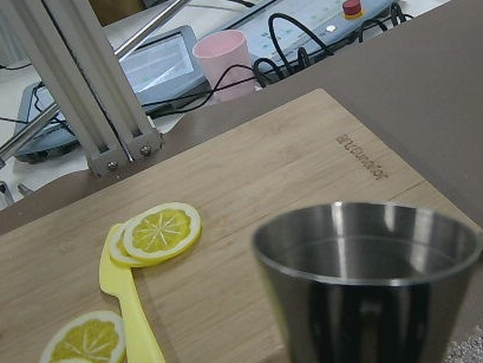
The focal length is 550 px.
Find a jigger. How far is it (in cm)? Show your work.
Position in the image: (346, 322)
Edges: (274, 309), (457, 309)
Apparent size = 457 − 274 = 183 px
Real size ≈ 5.1 cm
Distance from the camera = focal length × real size ÷ apparent size = 550 × 5.1 ÷ 183 = 15.3 cm
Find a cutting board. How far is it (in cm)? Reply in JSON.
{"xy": [301, 155], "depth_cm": 45.9}
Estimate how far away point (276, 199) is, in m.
0.422
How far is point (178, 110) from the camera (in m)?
0.764
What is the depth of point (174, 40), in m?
0.931
